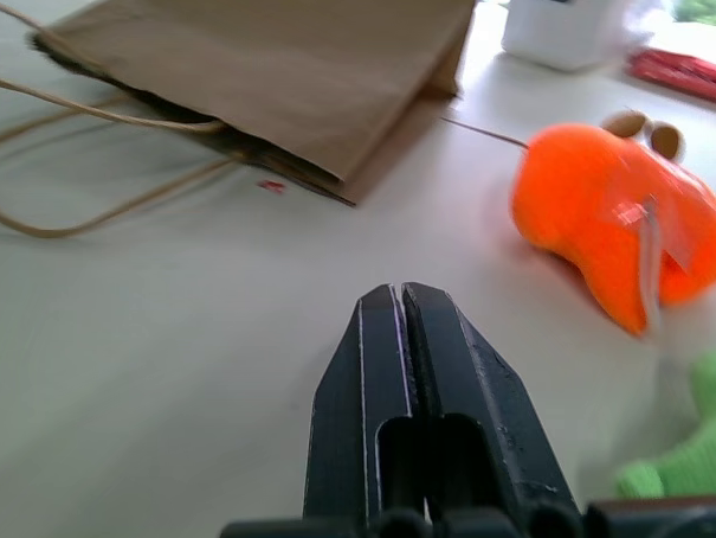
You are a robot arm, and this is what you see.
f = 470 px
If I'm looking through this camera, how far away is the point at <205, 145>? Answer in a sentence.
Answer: The point at <205, 145> has a depth from the camera of 23.8 centimetres.
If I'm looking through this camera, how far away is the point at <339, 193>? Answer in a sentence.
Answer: The point at <339, 193> has a depth from the camera of 22.1 centimetres.
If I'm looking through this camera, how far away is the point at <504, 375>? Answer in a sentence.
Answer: The point at <504, 375> has a depth from the camera of 7.0 centimetres.
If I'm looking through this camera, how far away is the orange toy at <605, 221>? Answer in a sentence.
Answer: The orange toy at <605, 221> has a depth from the camera of 17.9 centimetres.
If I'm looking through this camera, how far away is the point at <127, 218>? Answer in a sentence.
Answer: The point at <127, 218> has a depth from the camera of 18.7 centimetres.
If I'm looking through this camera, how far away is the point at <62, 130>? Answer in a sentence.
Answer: The point at <62, 130> has a depth from the camera of 22.7 centimetres.
